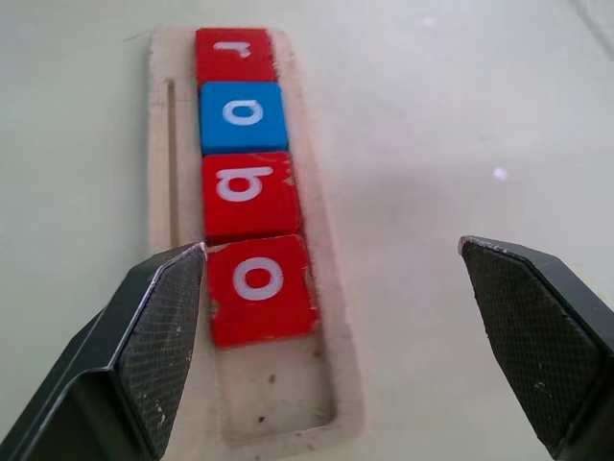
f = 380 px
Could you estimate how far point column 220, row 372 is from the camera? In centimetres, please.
In camera coordinates, point column 220, row 372 has a depth of 11.3 centimetres.

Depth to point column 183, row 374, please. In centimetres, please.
Seen from the camera, point column 183, row 374 lies at a depth of 8.0 centimetres.

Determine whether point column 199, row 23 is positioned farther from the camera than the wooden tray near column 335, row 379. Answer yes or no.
Yes.

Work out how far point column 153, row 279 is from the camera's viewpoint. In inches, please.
The estimated depth of point column 153, row 279 from the camera is 2.8 inches.

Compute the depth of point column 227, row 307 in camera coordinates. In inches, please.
The range from the camera to point column 227, row 307 is 4.5 inches.

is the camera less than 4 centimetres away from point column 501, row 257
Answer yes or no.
No.

